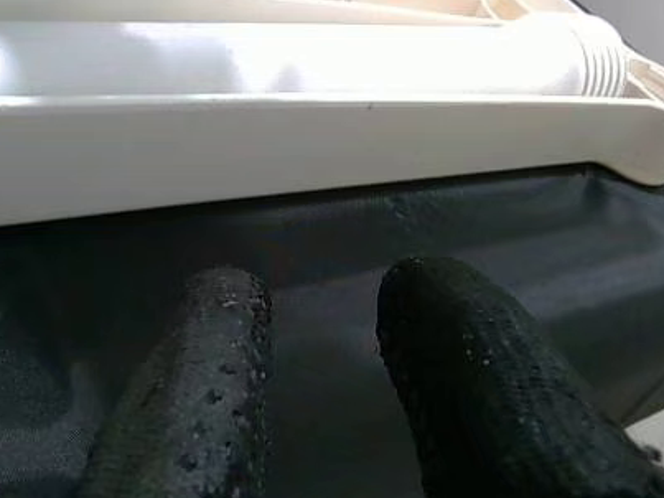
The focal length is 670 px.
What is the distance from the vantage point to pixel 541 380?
0.068 m

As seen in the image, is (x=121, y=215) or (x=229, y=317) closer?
(x=229, y=317)

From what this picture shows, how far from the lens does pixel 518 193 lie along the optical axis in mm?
240

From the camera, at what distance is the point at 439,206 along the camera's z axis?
0.213 m

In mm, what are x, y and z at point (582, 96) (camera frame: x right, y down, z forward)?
(90, -55, 249)

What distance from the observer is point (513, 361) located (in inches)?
2.77

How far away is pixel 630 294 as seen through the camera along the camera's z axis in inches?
8.98

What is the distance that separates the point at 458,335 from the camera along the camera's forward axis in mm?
78

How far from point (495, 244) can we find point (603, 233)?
0.192 ft

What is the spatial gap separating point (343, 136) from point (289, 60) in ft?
0.079

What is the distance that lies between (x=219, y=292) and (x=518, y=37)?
0.191 m

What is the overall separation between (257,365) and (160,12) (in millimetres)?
118

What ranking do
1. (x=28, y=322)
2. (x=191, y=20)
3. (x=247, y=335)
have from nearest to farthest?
(x=247, y=335), (x=28, y=322), (x=191, y=20)

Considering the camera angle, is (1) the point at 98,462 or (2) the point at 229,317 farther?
(2) the point at 229,317

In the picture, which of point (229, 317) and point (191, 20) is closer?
point (229, 317)

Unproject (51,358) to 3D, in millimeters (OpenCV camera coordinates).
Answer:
(-51, 20, 121)

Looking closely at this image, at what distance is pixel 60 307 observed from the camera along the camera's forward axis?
128 millimetres

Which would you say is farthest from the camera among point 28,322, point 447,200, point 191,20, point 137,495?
point 447,200

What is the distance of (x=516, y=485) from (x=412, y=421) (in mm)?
26

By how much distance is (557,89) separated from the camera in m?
0.239

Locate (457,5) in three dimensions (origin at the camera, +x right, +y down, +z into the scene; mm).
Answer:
(54, -104, 292)

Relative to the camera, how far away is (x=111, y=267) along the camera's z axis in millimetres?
138
